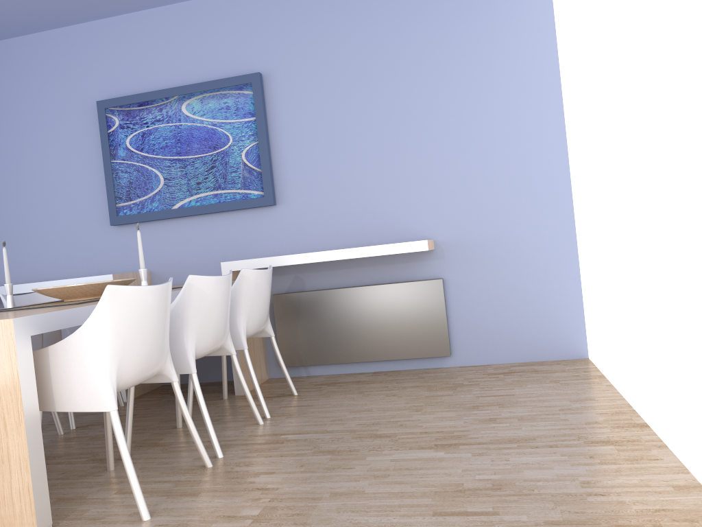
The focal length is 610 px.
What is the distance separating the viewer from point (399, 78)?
399 centimetres

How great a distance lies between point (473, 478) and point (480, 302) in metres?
1.96

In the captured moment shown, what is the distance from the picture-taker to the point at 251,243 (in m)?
4.25

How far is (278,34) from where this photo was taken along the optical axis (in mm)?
4150

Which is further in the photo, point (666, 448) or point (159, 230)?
point (159, 230)

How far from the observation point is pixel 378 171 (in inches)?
159

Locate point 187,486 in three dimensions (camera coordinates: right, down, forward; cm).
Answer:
(-62, 84, 229)

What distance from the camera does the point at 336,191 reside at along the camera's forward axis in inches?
162

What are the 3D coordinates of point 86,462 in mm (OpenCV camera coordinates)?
(-1189, 896, 2736)

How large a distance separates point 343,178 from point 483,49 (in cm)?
121

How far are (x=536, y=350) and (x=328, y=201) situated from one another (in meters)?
1.67

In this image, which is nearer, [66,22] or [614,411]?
[614,411]

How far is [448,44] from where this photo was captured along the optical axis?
3.91 meters

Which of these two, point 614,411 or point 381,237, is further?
point 381,237

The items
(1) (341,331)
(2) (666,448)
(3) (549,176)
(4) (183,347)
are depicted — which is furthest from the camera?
(1) (341,331)

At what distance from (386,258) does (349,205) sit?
1.43ft

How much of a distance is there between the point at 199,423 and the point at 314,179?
69.8 inches

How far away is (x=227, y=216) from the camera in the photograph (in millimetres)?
4280

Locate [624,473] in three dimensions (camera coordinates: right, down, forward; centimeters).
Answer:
(89, 69, 199)

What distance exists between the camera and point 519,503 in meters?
1.85

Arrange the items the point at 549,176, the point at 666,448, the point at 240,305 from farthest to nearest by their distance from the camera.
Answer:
the point at 549,176 → the point at 240,305 → the point at 666,448

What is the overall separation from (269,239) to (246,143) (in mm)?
668

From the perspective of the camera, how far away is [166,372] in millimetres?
2461
